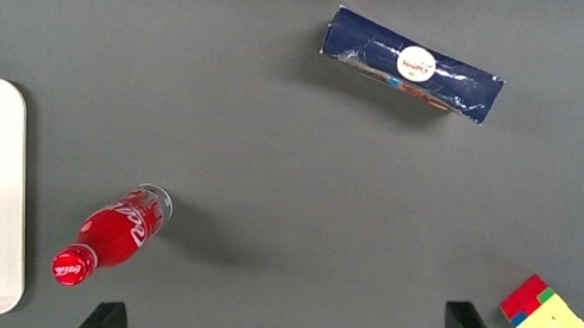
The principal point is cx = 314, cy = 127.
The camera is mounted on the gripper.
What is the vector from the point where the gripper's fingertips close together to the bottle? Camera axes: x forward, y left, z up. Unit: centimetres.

32.4, 16.6, -3.9

